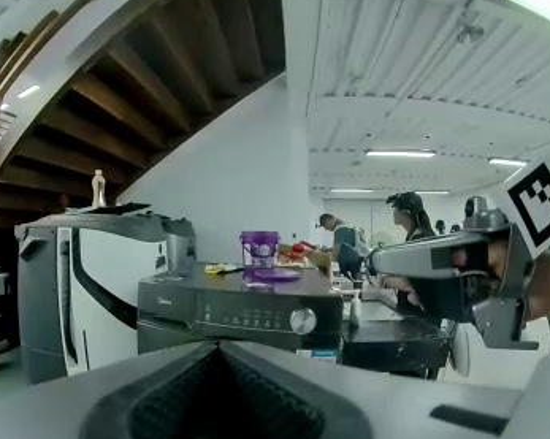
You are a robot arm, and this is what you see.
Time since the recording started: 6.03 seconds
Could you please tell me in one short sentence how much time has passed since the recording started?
6.03 seconds have passed since the recording started.
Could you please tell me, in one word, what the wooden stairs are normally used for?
Climbing
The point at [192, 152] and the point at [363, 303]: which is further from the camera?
The point at [192, 152]
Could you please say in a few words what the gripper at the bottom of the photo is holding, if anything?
Nothing that can be seen
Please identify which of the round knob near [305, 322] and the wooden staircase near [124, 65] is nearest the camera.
The round knob
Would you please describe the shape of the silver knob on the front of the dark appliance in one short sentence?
The silver knob is round.
